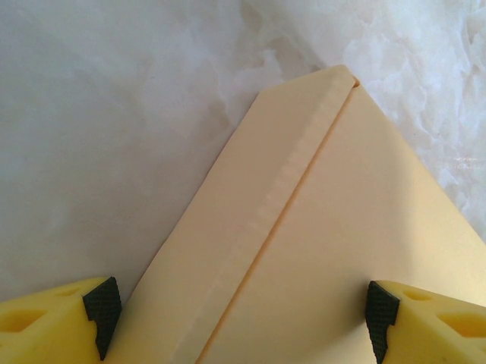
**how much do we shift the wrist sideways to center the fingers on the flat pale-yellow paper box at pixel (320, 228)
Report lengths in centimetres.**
2.1 centimetres to the right

